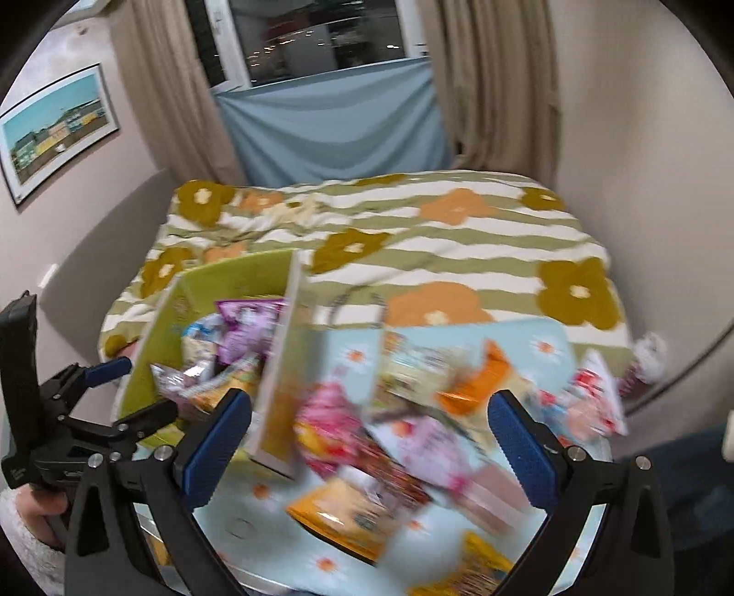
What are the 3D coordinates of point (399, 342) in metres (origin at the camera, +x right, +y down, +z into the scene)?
(0.036, 0.034, 0.313)

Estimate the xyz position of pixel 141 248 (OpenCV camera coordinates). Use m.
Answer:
(-1.079, -0.304, 0.995)

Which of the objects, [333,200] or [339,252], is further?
[333,200]

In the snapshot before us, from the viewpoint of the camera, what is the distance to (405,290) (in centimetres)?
71.7

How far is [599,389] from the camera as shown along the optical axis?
22.1cm

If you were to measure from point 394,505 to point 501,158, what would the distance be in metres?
1.426

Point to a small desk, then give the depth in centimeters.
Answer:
(551, 335), 35.9 centimeters

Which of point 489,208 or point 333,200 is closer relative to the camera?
point 489,208

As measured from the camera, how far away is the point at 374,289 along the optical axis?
744 mm

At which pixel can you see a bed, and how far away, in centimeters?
(459, 229), 83.4 centimeters

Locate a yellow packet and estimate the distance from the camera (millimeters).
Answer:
(349, 514), 216 millimeters

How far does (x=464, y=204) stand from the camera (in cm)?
90.6

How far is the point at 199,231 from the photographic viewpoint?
1.056 meters

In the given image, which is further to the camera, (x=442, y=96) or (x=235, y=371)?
(x=442, y=96)

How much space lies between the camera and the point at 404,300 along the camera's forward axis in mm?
694

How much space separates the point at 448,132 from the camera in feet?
3.642

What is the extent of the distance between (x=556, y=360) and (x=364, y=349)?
0.930ft

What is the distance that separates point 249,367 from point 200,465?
0.268 metres

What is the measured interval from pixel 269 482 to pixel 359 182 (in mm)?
1186

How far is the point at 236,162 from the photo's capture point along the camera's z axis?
124.7 cm
